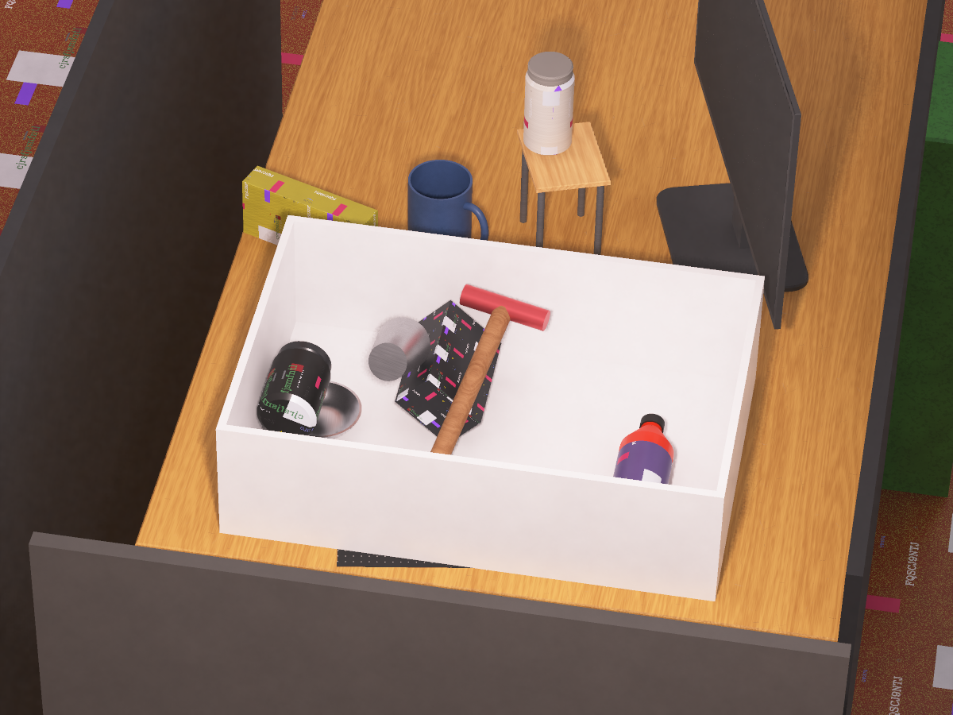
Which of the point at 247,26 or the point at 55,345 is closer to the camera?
the point at 55,345

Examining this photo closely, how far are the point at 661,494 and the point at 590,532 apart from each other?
4.36 inches

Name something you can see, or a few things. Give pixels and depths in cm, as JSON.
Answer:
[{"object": "box", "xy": [445, 369], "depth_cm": 458.7}, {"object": "jar", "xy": [549, 103], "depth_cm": 475.7}]

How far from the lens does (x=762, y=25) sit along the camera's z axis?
4585mm

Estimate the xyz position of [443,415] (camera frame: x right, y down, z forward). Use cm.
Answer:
(-4.0, 7.1, 459.0)

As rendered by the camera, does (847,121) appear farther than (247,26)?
No

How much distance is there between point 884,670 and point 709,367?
1.07 meters

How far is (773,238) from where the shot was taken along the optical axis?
4.62 metres

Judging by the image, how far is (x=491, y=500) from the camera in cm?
438.9

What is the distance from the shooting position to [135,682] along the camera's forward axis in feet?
13.44

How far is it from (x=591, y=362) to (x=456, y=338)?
203 millimetres

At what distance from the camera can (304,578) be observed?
155.57 inches

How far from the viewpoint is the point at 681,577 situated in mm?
4417

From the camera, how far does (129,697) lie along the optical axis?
4.11m

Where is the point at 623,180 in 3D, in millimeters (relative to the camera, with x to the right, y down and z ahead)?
(197, -236, 5018)

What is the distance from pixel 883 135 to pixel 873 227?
0.650 ft

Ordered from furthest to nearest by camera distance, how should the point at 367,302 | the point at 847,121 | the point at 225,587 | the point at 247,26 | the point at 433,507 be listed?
1. the point at 247,26
2. the point at 847,121
3. the point at 367,302
4. the point at 433,507
5. the point at 225,587

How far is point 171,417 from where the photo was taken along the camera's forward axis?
5786 mm
